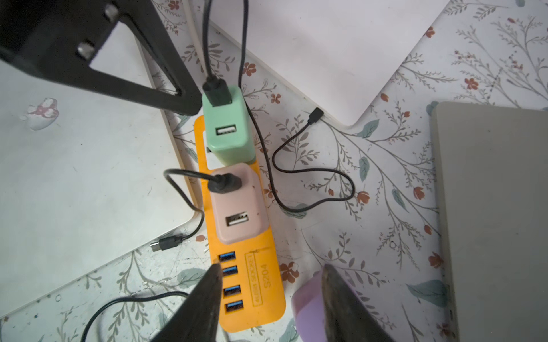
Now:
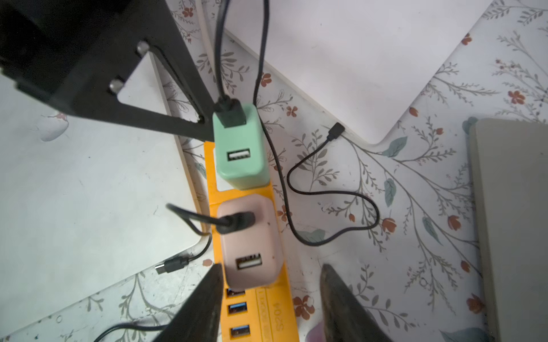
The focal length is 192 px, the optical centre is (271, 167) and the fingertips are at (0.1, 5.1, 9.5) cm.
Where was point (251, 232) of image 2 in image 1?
[238, 193]
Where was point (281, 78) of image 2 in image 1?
[265, 68]
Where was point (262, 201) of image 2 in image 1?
[248, 169]
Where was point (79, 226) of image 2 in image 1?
[75, 209]
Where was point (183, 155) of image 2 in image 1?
[174, 141]
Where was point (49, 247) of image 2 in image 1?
[45, 230]
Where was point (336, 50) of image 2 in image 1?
[315, 41]
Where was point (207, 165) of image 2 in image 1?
[197, 147]
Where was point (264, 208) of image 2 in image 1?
[249, 174]
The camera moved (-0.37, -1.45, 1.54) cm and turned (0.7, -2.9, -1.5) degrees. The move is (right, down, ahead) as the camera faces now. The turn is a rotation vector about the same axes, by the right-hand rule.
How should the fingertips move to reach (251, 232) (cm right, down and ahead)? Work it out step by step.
Match in image 1: (238, 193)
Lens distortion: small
Without the rotation = (238, 193) rotated by (-0.7, 2.9, 1.5) degrees = (247, 194)
Parallax in y = 194 − 232 = -38 px
Pixels from centre = 194 − 167 = 27 px
Depth = (focal length × move down − pixels from centre × move ahead) ÷ parallax = (192 × (-1.45) − 27 × 1.54) ÷ (-38) = (-278.4 − 41.58) ÷ (-38) = -319.98 ÷ (-38) = 8.4 cm
Right of the camera ≈ -0.9 cm
Down from the camera ≈ 2.6 cm
From the fingertips = (right, down, depth) − fingertips = (-0.9, 2.6, 8.4) − (0.1, 5.1, 9.5) = (-1.0, -2.5, -1.1) cm
Between the fingers? no
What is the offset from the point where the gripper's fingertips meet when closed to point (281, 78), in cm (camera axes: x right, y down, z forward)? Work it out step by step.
Match in image 1: (265, 68)
Lens distortion: small
Without the rotation = (265, 68) rotated by (-0.7, 2.9, 1.5) degrees = (277, 71)
Parallax in y = 71 − 78 = -7 px, too small to triangulate
Depth ≈ 19.1 cm
Right of the camera ≈ 1.0 cm
Down from the camera ≈ -8.3 cm
From the fingertips = (right, down, depth) − fingertips = (1.0, -8.3, 19.1) − (0.1, 5.1, 9.5) = (0.9, -13.4, 9.6) cm
Between the fingers? no
